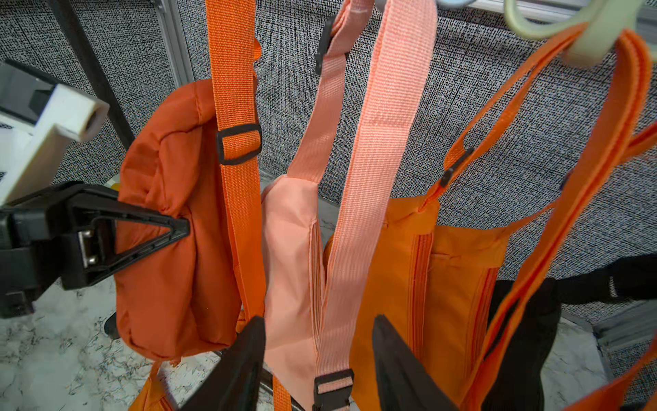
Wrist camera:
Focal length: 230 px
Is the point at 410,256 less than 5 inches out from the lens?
no
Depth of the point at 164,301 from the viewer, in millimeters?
191 millimeters
